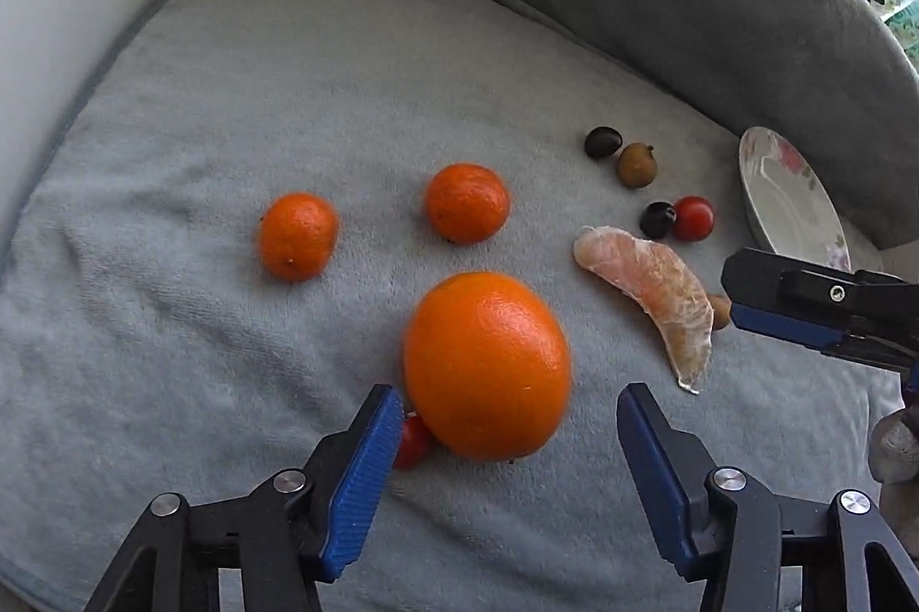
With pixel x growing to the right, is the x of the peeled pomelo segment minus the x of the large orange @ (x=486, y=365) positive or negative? positive
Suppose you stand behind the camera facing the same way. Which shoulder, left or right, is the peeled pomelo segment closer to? right
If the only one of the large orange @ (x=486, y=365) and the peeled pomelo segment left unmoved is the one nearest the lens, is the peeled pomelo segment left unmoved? no
